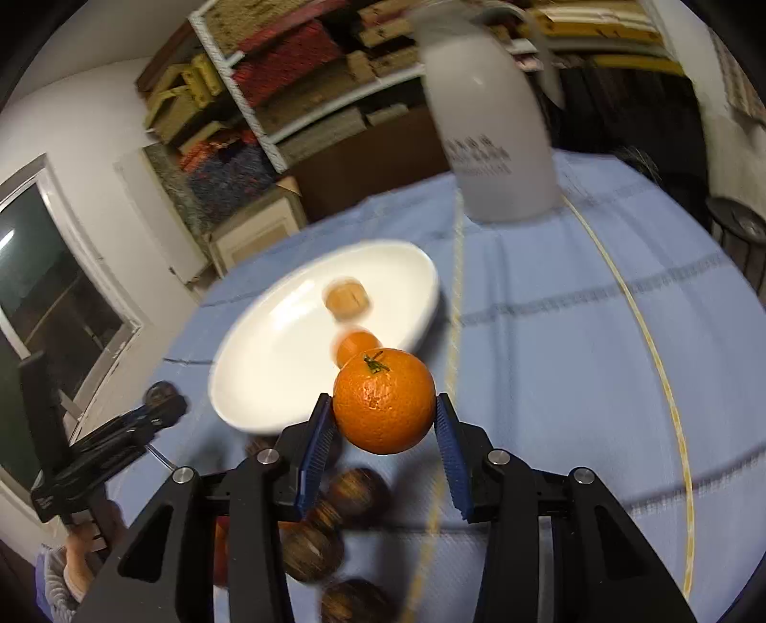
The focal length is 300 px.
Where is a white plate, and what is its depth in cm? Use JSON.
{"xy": [272, 368], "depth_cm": 29.5}
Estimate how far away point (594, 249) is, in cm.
22.9
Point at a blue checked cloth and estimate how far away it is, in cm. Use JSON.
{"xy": [557, 375], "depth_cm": 16.9}
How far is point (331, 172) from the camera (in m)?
1.075
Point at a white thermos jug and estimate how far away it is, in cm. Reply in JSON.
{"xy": [482, 102], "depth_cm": 23.3}
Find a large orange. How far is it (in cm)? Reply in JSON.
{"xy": [384, 401], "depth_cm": 10.5}
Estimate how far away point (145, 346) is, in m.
1.063
